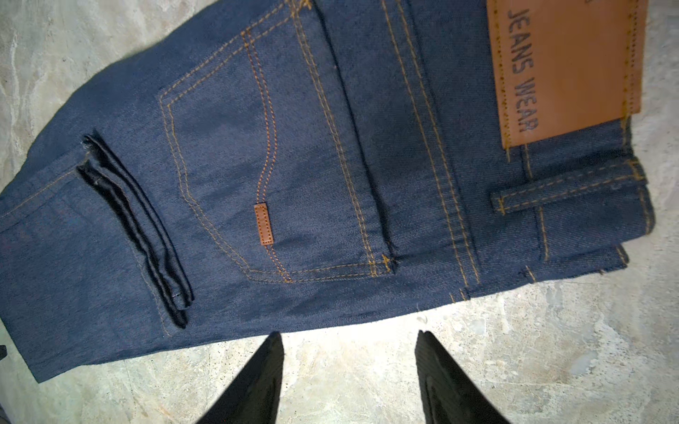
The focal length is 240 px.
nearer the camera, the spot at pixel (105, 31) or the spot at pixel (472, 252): The spot at pixel (472, 252).
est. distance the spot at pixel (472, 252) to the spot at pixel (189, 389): 32 centimeters.
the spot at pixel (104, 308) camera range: 27 centimeters.
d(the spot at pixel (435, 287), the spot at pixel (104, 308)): 35 centimeters.
